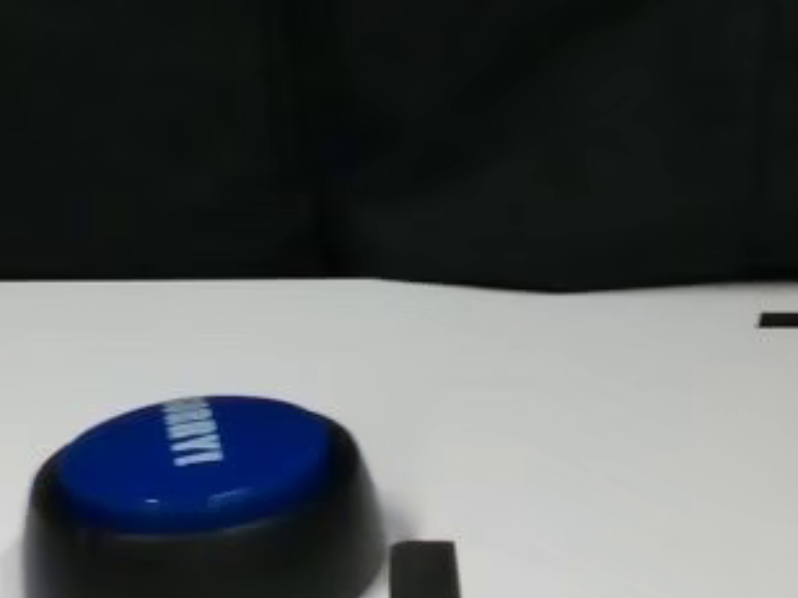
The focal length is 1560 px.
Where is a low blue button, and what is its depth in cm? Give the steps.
Pixel: (185, 464)
Opposite edges: (55, 476), (332, 454)
Apparent span = √((332 − 55)² + (476 − 454)²) = 278 px
Physical span ≈ 6.4 cm
Distance from the camera = focal length × physical span / apparent span = 1560 × 6.4 / 278 = 35.9 cm
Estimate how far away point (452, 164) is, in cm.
57.2
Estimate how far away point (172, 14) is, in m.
0.580
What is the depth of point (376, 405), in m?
0.482
